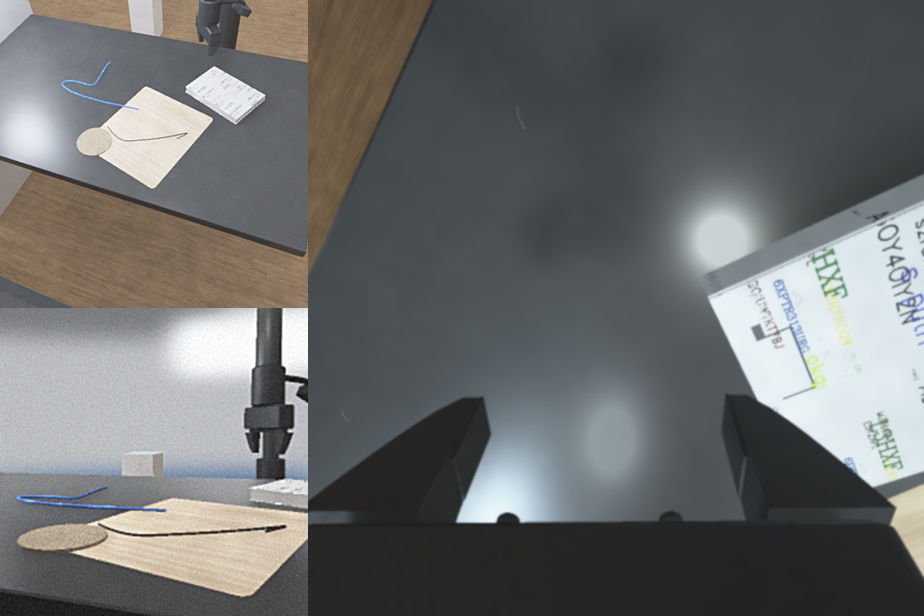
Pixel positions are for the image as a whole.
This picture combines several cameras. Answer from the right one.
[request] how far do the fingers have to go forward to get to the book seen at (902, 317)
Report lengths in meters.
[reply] The book seen at (902, 317) is 0.048 meters ahead.
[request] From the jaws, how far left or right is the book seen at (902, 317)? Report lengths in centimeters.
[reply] Close to 12.0 centimeters right.
